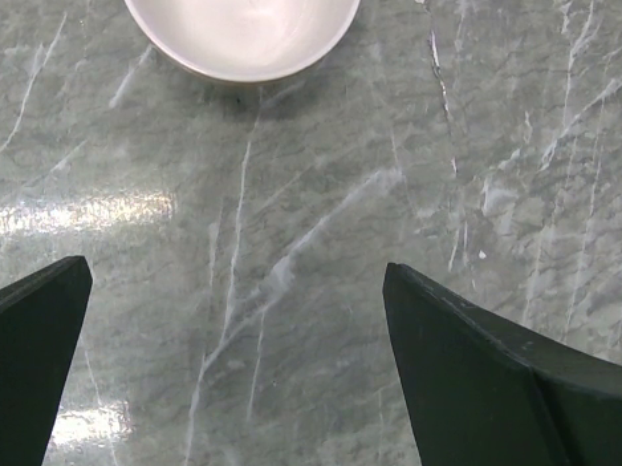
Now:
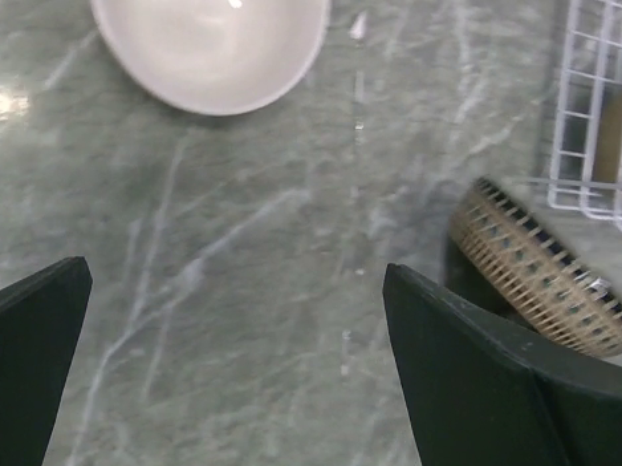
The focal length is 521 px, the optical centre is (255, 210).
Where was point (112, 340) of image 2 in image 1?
[206, 352]
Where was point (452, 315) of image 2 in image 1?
on the gripper
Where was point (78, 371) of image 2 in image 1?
[176, 387]
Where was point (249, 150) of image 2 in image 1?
[323, 135]
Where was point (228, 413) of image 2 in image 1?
[350, 433]
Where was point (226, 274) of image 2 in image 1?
[320, 270]
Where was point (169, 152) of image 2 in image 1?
[237, 148]
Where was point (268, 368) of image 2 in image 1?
[389, 377]
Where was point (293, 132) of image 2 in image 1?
[369, 109]
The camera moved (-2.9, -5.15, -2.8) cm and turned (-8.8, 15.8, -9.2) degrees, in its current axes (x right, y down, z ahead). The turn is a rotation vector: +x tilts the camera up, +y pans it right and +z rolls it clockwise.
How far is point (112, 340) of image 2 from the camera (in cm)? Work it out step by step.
In image 1: (206, 352)
Lens distortion: small
Corrected for the turn = (206, 352) rotated by (8.8, -15.8, 9.2) degrees = (40, 254)
Parallax in y = 254 − 340 = -86 px
Pixels from centre = 254 − 210 = 44 px
Depth = (focal length × move down − pixels from centre × move ahead) / parallax = (521 × (-5.15) − 44 × (-2.8)) / (-86) = (-2683.15 − (-123.2)) / (-86) = -2559.95 / (-86) = 29.8 cm
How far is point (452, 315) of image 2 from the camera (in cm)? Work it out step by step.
In image 1: it moves with the camera, so can't triangulate
Estimated depth ≈ 10.1 cm
